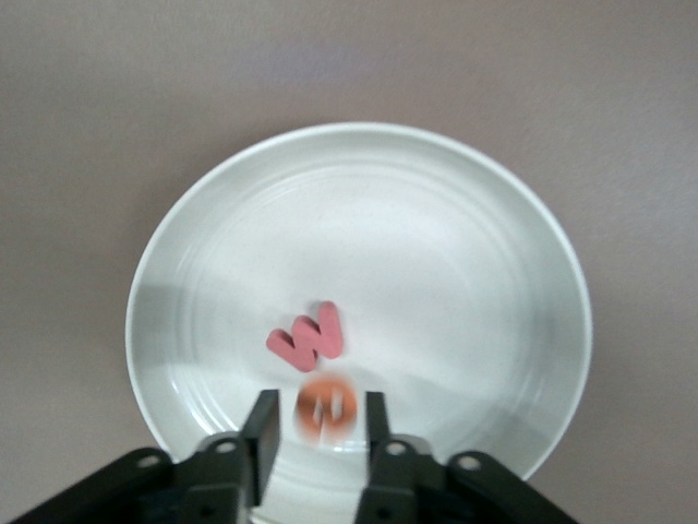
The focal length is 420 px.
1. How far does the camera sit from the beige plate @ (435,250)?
roughly 18.8 cm
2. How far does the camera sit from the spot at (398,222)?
roughly 18.5 cm
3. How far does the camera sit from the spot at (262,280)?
roughly 19.2 cm
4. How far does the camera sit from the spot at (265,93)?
roughly 17.5 cm
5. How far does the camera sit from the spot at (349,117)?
roughly 17.8 cm
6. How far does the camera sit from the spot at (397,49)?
roughly 17.0 cm
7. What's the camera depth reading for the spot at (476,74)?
roughly 17.3 cm
